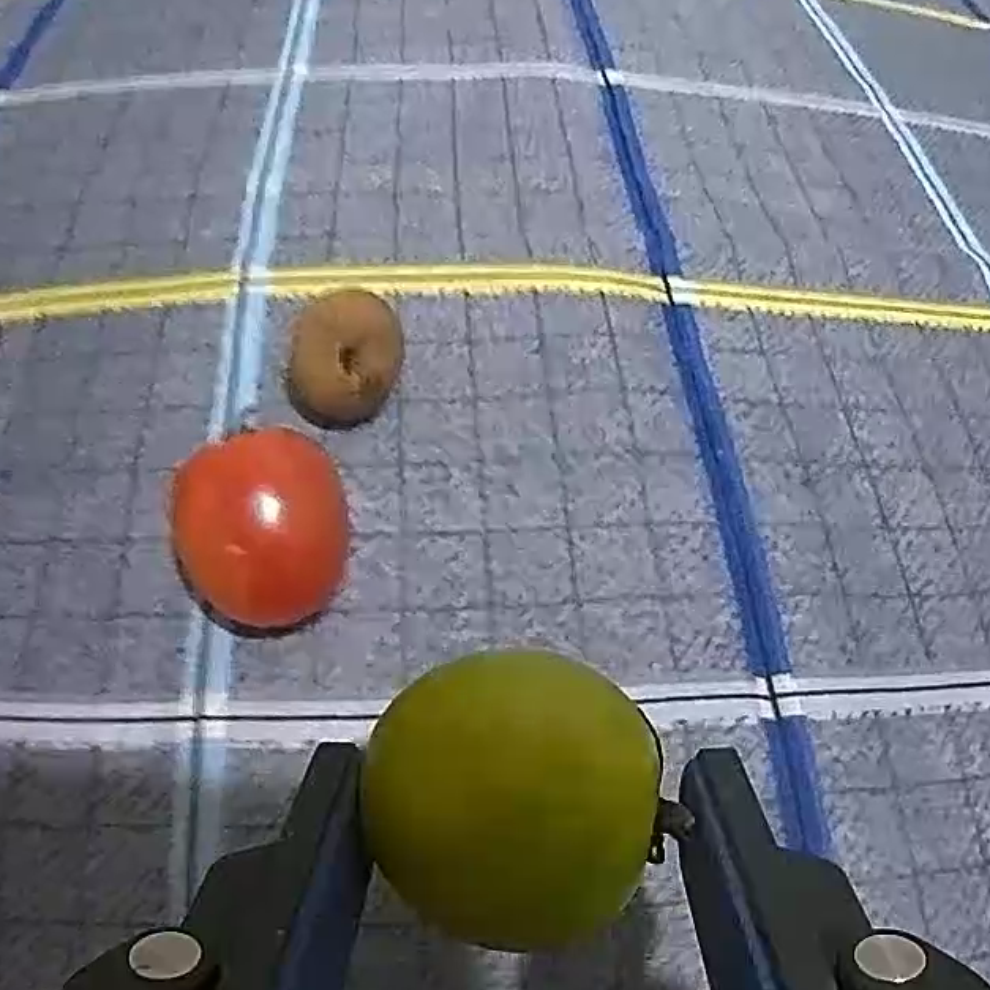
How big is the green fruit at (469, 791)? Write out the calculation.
Physical size: about 3.3 cm
Opposite edges: (361, 775), (653, 820)
Size in pixels = sqrt((653 - 361)^2 + (820 - 775)^2) = 295 px
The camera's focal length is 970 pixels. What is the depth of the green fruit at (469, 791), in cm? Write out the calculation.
Distance from the camera = focal length * physical size / size in pixels = 970 * 3.3 / 295 = 10.9 cm
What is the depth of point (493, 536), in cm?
18.8
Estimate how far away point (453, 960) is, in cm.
14.1
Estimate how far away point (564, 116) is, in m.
0.28
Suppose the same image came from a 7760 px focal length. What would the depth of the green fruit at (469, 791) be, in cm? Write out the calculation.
Distance from the camera = focal length * physical size / size in pixels = 7760 * 3.3 / 295 = 86.8 cm
